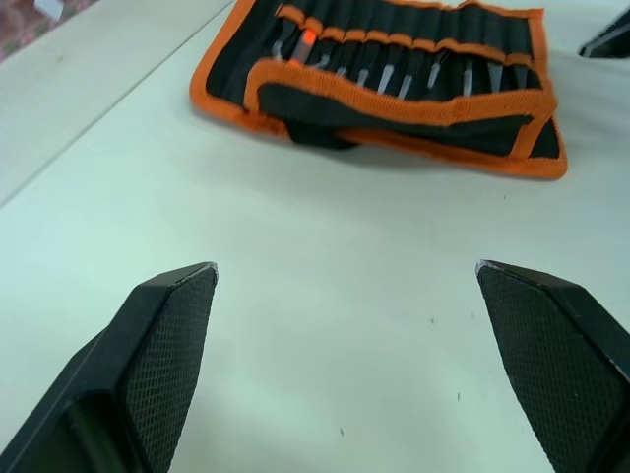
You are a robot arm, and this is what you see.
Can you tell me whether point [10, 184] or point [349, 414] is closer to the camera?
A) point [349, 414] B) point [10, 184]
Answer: A
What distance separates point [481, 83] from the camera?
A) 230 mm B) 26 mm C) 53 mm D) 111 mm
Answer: A
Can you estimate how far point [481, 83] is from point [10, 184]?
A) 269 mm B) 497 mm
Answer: A
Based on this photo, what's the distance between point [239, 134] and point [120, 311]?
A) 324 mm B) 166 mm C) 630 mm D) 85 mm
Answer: B
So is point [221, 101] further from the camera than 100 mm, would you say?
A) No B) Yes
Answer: B
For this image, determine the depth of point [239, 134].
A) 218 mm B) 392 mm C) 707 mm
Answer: A
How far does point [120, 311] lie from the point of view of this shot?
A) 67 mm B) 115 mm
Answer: A
